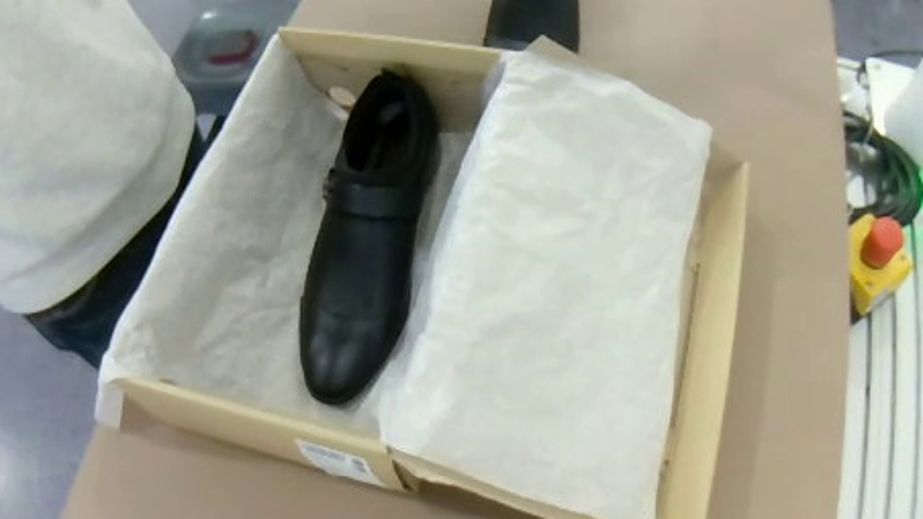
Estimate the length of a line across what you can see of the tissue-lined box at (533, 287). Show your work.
Physical size ~ 43.3 cm
Endpoints: (181, 203), (733, 336)
Apparent size = sqrt((733 - 181)**2 + (336 - 203)**2) = 568 px
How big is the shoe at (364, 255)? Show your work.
Physical size ~ 27.9 cm
Endpoints: (334, 403), (401, 77)
Apparent size = sqrt((401 - 334)**2 + (403 - 77)**2) = 333 px
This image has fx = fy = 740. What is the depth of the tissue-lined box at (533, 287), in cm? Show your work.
Depth = focal length * physical size / apparent size = 740 * 43.3 / 568 = 56.4 cm
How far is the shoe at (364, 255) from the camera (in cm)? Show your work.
Depth = focal length * physical size / apparent size = 740 * 27.9 / 333 = 62.0 cm
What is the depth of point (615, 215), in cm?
55.0
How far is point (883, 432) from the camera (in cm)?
62.3
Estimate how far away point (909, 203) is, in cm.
67.3
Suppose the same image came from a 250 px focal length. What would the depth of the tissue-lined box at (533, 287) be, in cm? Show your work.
Depth = focal length * physical size / apparent size = 250 * 43.3 / 568 = 19.1 cm
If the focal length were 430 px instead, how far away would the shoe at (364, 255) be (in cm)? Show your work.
Depth = focal length * physical size / apparent size = 430 * 27.9 / 333 = 36.0 cm
